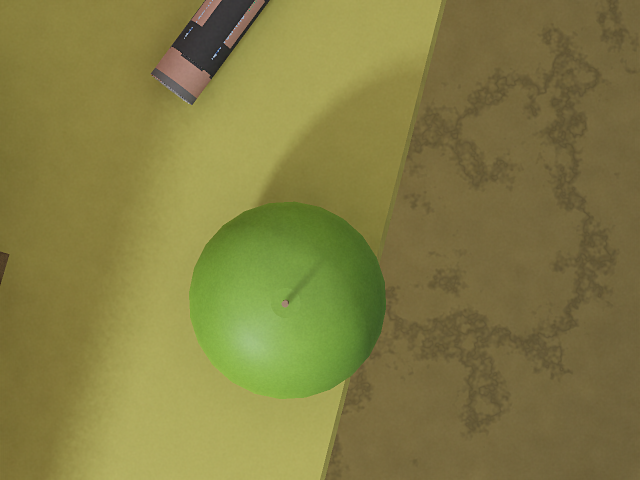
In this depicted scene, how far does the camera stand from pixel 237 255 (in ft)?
1.83

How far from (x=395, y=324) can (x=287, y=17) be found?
761mm

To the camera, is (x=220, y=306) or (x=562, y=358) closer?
(x=220, y=306)

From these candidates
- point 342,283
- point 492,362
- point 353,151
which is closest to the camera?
point 342,283

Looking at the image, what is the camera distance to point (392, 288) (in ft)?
4.46

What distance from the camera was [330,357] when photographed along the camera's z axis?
55.9cm

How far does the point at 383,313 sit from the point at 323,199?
66mm

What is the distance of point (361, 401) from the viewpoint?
1.36 meters

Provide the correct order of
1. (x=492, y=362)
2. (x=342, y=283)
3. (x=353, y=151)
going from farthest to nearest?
(x=492, y=362)
(x=353, y=151)
(x=342, y=283)

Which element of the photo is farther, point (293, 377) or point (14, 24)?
point (14, 24)

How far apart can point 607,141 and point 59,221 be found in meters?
0.83

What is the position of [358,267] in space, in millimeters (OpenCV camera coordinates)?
(14, 10, 563)

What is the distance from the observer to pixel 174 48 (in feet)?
1.98

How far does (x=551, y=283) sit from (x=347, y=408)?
0.22m

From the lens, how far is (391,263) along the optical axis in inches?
53.57

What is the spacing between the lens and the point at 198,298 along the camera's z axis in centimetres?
56.8

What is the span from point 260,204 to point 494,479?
2.604 feet

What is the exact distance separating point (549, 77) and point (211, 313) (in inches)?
33.71

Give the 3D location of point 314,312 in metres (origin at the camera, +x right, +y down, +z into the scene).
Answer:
(-0.002, 0.027, 0.552)

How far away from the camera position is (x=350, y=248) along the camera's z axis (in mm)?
564

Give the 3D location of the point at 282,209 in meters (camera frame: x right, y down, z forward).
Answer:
(-0.014, -0.012, 0.571)

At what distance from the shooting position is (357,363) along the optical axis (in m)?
0.57

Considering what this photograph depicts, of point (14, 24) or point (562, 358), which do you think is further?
point (562, 358)
